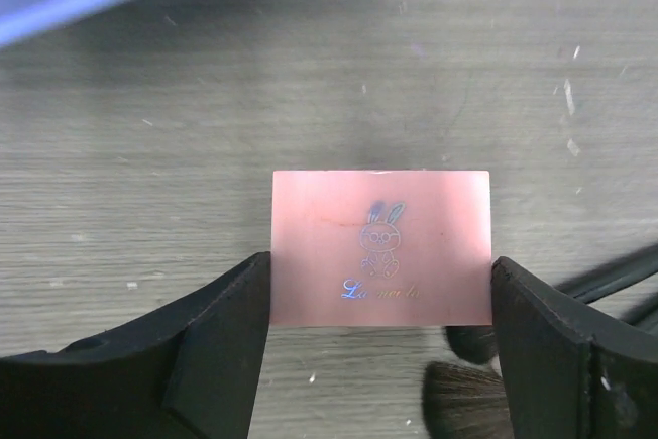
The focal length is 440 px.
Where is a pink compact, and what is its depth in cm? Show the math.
Pixel: (384, 242)
Edge pixels: (271, 248), (490, 248)
Span in the image = 490 - 271 = 219 px
Real span ≈ 7.1 cm
Depth = focal length * real span / span in the image = 440 * 7.1 / 219 = 14.3 cm
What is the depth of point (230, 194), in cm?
20.9
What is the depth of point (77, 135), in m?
0.208
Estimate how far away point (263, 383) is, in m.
0.202
